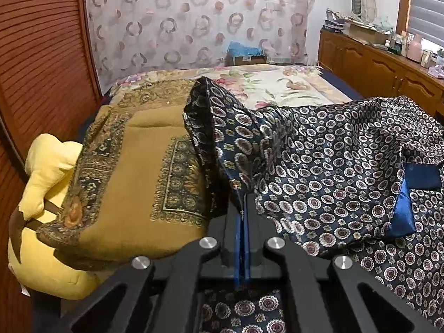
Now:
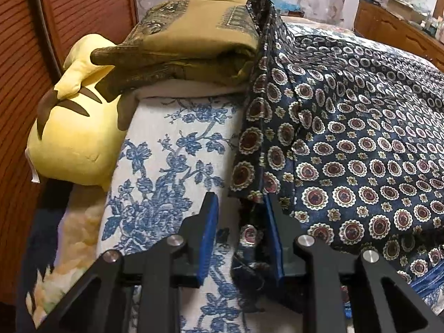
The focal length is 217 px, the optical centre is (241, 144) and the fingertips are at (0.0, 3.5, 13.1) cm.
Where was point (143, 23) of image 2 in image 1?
[78, 177]
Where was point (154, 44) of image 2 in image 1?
[91, 248]
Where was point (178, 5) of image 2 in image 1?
[111, 144]
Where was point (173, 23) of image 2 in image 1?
[108, 185]
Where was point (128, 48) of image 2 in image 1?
[69, 245]
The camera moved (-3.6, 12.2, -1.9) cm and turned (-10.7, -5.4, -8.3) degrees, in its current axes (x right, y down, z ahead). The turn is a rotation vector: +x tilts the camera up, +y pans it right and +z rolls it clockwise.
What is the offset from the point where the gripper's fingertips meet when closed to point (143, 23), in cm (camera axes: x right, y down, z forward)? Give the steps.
Same point in image 1: (78, 177)
Lens distortion: too large to triangulate
Estimated depth ≈ 21.9 cm
Right of the camera ≈ -12.2 cm
Down from the camera ≈ -15.0 cm
From the fingertips = (right, down, depth) - fingertips = (-12.2, -15.0, 21.9) - (0.0, 3.5, 13.1) = (-12.2, -18.5, 8.8) cm
Would closing now pinch that exact spot? no
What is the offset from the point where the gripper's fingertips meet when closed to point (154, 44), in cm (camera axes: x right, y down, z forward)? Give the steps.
Same point in image 1: (91, 248)
Lens distortion: too large to triangulate
Estimated depth ≈ 16.2 cm
Right of the camera ≈ -7.6 cm
Down from the camera ≈ -8.6 cm
From the fingertips = (right, down, depth) - fingertips = (-7.6, -8.6, 16.2) - (0.0, 3.5, 13.1) = (-7.6, -12.1, 3.1) cm
Would closing now pinch that exact spot? no
